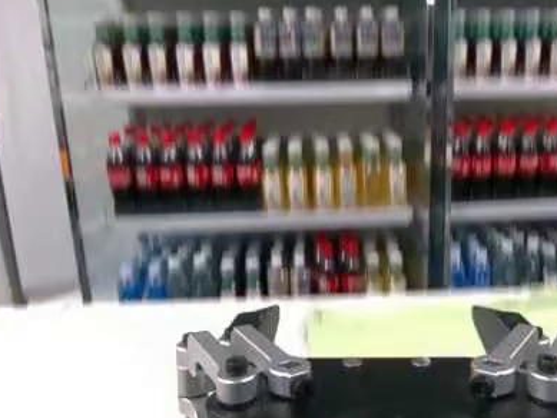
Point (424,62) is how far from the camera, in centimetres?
116.1 cm

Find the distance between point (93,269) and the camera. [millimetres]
1497 mm

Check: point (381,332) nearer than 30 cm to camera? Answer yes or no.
no

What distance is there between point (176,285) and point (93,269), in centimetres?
39.8 cm

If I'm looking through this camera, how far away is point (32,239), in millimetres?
2192 mm

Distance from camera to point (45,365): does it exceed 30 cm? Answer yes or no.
yes

